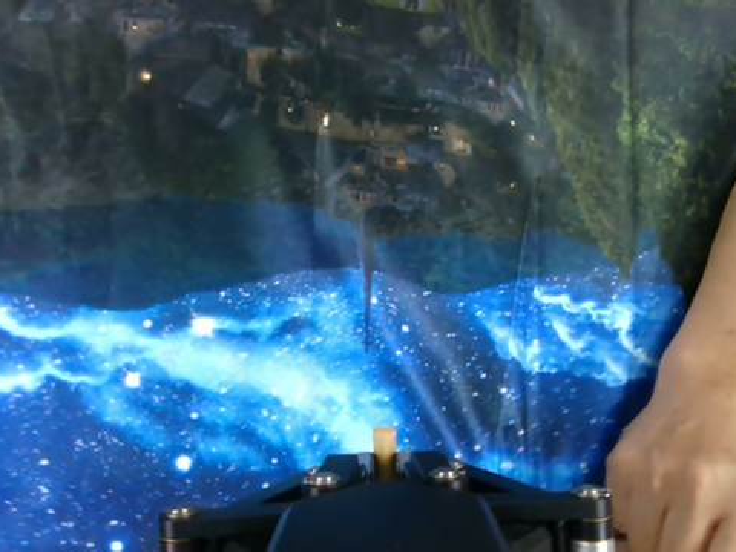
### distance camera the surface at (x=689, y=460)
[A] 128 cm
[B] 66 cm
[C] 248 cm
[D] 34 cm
D

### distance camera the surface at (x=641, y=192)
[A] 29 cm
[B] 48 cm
B

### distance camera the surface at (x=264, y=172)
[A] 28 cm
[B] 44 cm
B

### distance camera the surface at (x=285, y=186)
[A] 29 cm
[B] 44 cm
B

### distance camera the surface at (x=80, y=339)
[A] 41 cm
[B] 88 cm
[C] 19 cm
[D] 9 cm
A

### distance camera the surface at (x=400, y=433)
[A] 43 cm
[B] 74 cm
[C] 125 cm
A

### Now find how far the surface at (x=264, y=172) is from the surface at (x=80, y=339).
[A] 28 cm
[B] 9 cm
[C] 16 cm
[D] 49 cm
C

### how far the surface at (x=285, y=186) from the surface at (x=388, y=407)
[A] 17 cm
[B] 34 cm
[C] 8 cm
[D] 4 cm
A

